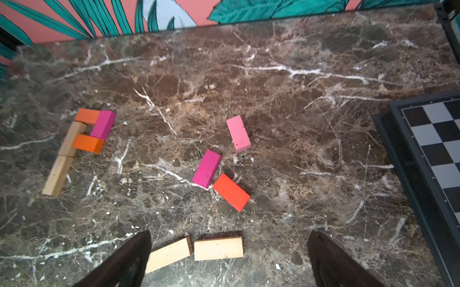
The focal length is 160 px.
Only counting the approach direction, the magenta block near (106, 120) is forward of the fingertip plane by 10.8 in.
Of the orange block near (85, 142) and the pink block near (209, 162), the one closer to the gripper's fingertips is the pink block.
